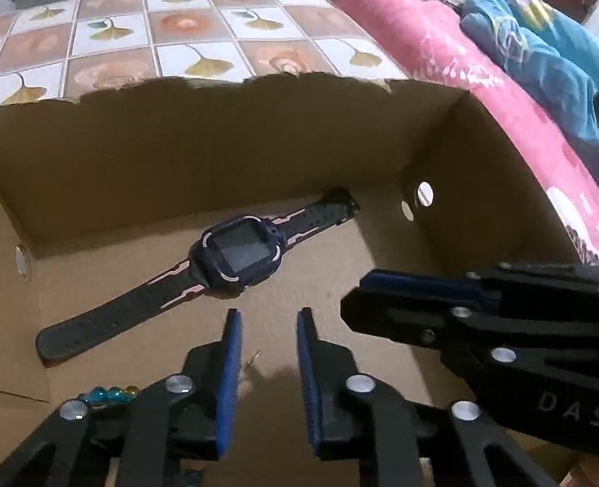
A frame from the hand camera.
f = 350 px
What's the z-distance of point 133,171 from the camera, in centimeters? 16 cm
quick q: point 372,127 farther from cam than point 497,39? No
Find the distance between point 31,380 and the camera. I need it in centimeters. 13 cm
Can you estimate how far point 0,237 is from point 149,278, in centimeters? 9 cm
Point 133,171 is how far from point 295,121, in centimeters? 9 cm
Give me the depth of point 149,278. I need it in centimeters. 19 cm
Tell me the distance between the camera and point 295,121. I need it in centimeters. 18 cm
